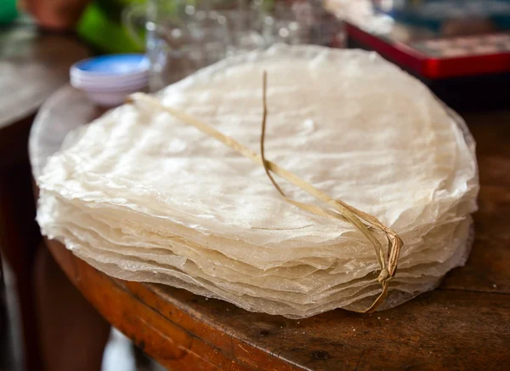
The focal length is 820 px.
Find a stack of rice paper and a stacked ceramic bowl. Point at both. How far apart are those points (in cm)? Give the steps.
Stack of rice paper: at (238, 208), depth ≈ 50.2 cm
Stacked ceramic bowl: at (110, 77), depth ≈ 80.4 cm
Gap in the image plane ≈ 17.7 cm
Depth gap = 80.4 - 50.2 = 30.2 cm
Straight-line distance = √(gap in the image plane² + depth gap²) = √(17.7² + 30.2²) = 35.0 cm
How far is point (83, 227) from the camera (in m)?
0.519
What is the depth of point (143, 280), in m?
0.493
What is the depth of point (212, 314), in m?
0.475
